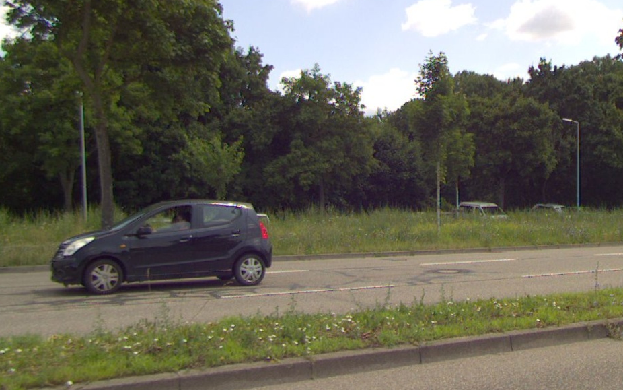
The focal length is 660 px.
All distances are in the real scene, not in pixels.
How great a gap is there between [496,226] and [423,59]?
634cm

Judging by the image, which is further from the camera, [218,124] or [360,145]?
[218,124]

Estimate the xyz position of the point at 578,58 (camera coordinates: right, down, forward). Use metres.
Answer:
(30.88, -15.18, 73.51)

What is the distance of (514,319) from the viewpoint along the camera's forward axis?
6304 mm

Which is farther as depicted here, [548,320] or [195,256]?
[195,256]

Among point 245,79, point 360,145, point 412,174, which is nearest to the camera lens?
point 360,145

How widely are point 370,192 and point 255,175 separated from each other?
463 inches

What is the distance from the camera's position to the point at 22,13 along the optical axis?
1507 cm

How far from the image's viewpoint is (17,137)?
35796mm

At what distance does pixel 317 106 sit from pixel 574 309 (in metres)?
33.5

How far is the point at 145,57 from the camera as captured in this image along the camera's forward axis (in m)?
19.1

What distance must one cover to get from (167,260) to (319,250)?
273 centimetres

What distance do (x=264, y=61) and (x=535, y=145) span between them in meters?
19.8

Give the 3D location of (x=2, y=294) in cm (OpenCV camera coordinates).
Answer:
(-475, 147, 1097)

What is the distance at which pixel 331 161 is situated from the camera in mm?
39923

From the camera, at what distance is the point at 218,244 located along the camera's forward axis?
11.5m

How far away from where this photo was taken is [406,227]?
21.9 metres

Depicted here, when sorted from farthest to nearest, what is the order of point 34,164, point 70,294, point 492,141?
point 492,141, point 34,164, point 70,294

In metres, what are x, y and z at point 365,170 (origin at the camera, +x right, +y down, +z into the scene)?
(3.64, -1.52, 43.74)

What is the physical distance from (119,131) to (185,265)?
24415 millimetres

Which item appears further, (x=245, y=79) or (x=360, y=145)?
(x=245, y=79)

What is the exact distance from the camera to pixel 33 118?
3396 centimetres

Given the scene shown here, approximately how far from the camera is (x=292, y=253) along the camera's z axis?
1203 centimetres
